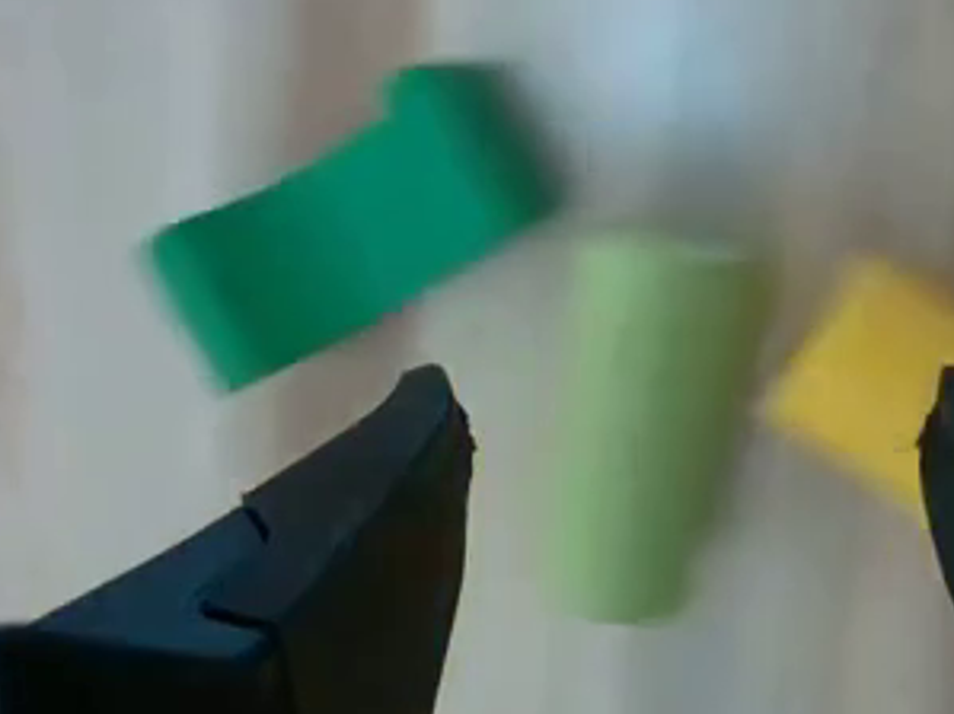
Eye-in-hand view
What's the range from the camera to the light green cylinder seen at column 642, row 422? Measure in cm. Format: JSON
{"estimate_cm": 15.3}

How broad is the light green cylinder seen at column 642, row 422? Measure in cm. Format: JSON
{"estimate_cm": 2.7}

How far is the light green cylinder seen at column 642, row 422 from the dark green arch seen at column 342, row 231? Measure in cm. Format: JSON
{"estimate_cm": 5.9}

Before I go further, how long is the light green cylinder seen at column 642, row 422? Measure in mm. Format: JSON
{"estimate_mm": 61}

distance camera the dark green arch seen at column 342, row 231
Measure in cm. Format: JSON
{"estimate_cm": 17.1}

